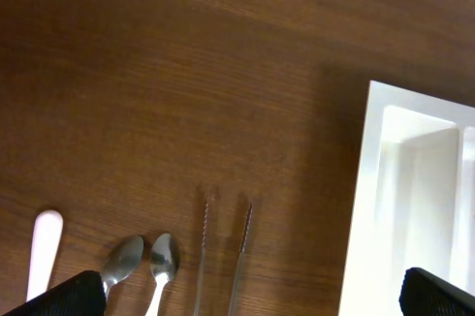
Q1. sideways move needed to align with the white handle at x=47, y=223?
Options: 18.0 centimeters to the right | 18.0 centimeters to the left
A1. 18.0 centimeters to the left

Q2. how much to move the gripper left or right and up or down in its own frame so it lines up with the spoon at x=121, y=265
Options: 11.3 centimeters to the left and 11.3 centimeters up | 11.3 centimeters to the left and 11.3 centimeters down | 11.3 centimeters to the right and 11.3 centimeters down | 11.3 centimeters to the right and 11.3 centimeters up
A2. 11.3 centimeters to the left and 11.3 centimeters down

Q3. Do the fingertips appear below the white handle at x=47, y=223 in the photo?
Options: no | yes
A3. yes

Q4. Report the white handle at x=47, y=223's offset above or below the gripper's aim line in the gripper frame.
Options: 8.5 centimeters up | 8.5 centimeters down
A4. 8.5 centimeters down

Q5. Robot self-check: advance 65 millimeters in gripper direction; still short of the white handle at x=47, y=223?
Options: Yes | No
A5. Yes

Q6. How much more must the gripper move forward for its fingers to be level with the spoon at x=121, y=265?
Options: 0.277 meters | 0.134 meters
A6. 0.134 meters

